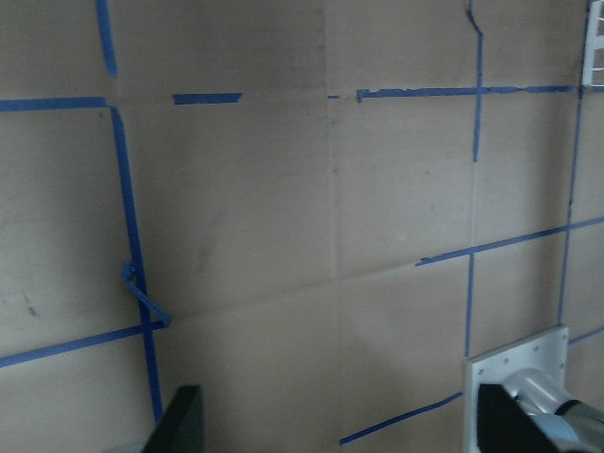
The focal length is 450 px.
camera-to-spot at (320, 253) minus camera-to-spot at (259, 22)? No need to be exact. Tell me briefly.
The spot at (320, 253) is 9 centimeters farther back.
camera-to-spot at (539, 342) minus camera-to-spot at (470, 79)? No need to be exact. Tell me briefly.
The spot at (539, 342) is 18 centimeters farther back.
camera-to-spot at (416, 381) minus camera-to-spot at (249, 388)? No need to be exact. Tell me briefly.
The spot at (416, 381) is 13 centimeters farther back.
